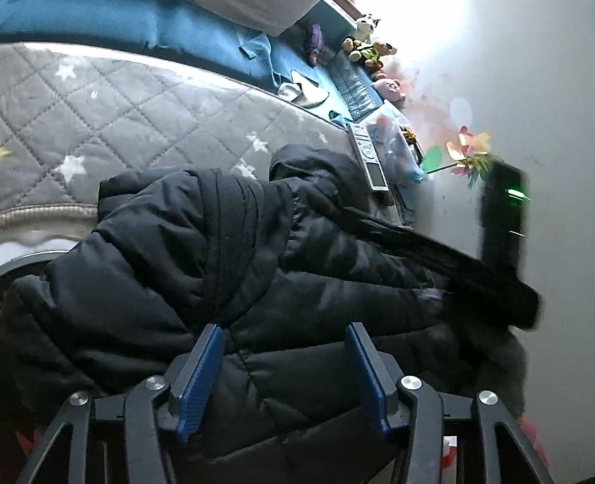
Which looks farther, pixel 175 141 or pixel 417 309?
pixel 175 141

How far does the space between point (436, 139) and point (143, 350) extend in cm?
182.8

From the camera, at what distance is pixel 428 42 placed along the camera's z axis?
4.769 feet

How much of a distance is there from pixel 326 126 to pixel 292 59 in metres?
1.216

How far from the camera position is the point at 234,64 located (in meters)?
0.983

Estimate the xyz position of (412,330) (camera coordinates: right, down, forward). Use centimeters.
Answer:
(7.9, 5.9, 17.0)

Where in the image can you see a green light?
(517, 194)

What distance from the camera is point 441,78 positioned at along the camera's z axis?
143.5 centimetres

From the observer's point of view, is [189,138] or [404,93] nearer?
[189,138]

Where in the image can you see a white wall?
(532,78)

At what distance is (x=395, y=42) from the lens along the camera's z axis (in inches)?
64.30

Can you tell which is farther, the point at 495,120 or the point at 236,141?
the point at 495,120

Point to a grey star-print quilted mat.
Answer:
[59,114]

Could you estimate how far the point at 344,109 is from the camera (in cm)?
161.3

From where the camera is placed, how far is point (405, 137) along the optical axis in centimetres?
136.8

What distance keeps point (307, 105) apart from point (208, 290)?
1.341 metres

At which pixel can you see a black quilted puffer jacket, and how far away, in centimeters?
(204, 259), 13.8 centimeters

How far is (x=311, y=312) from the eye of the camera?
0.514 ft

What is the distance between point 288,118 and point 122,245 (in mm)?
359

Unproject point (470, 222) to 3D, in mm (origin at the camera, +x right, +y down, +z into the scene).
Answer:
(991, -121, 1357)

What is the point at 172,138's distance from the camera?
0.236m
